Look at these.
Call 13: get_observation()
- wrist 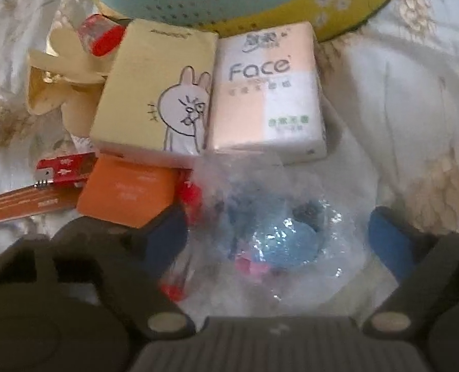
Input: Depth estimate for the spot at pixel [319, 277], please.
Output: 0.155 meters
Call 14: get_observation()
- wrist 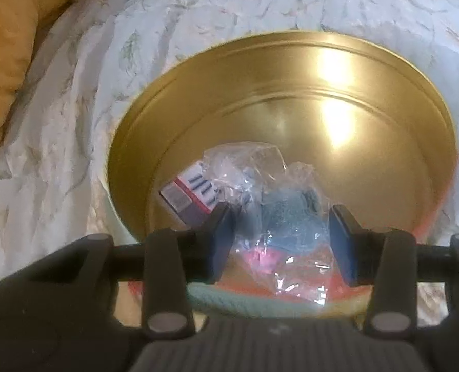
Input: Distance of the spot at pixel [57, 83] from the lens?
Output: 0.493 meters
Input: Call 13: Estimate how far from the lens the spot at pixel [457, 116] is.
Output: 0.155 meters
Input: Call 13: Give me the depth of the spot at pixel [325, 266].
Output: 0.156 meters
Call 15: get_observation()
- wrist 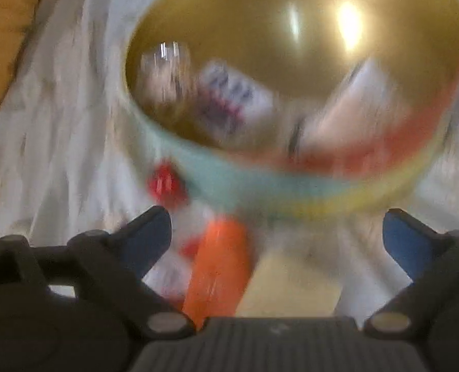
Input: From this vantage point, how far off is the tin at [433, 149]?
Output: 0.241 meters
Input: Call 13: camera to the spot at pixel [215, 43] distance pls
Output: 0.193 meters
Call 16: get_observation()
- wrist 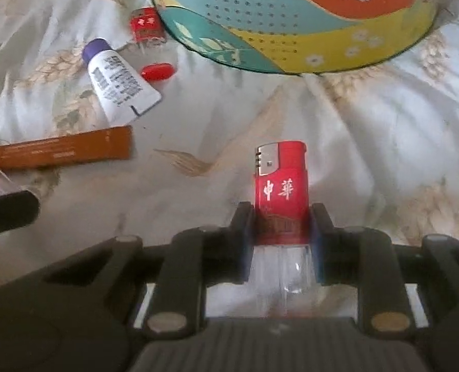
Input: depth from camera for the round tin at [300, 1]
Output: 0.195 meters
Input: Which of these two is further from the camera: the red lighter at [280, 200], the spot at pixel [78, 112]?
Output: the spot at pixel [78, 112]
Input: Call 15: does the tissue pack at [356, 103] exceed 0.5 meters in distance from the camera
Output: no
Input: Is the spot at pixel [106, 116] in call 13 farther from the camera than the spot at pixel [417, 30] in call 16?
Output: no
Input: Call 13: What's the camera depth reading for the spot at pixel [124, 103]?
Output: 0.173 meters
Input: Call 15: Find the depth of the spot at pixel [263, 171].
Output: 0.209 meters
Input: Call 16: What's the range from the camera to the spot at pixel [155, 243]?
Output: 0.201 meters
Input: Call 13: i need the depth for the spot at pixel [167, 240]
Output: 0.118 meters
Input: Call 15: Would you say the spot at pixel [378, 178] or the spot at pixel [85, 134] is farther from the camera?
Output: the spot at pixel [85, 134]
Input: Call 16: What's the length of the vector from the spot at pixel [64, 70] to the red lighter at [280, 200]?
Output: 0.211 meters
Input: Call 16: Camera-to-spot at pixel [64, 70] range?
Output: 0.266 meters
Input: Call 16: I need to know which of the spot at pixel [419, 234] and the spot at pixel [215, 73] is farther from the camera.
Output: the spot at pixel [215, 73]
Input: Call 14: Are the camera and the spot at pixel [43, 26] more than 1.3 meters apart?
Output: no
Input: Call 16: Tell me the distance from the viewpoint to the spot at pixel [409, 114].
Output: 0.204 meters
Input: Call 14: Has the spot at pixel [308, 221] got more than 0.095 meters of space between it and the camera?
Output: yes
